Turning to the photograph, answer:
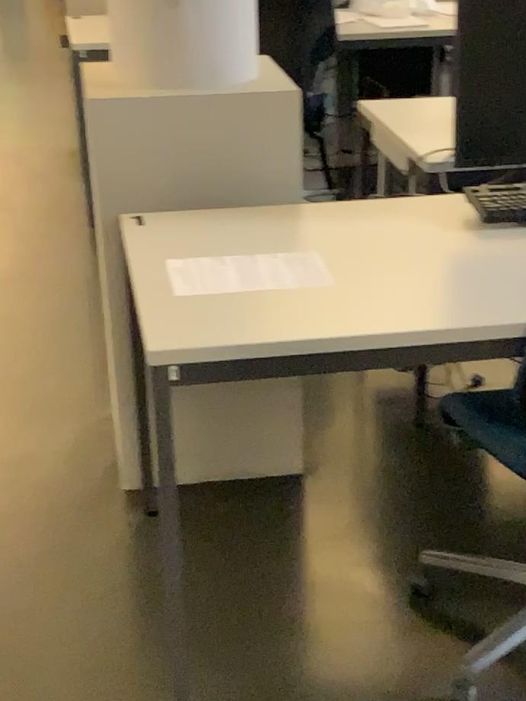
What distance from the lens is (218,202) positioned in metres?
2.74

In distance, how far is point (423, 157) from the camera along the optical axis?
3370 mm

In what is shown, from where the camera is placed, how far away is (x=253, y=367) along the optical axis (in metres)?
1.94

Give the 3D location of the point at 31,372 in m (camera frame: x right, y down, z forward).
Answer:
(-0.71, 0.07, 3.73)

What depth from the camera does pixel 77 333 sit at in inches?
157

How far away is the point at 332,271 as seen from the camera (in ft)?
7.52

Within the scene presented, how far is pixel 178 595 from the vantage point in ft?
8.36

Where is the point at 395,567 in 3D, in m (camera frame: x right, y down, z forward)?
(0.29, 0.48, 2.67)

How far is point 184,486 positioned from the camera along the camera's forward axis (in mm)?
2950

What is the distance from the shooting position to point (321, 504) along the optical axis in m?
2.91

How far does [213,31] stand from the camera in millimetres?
2727
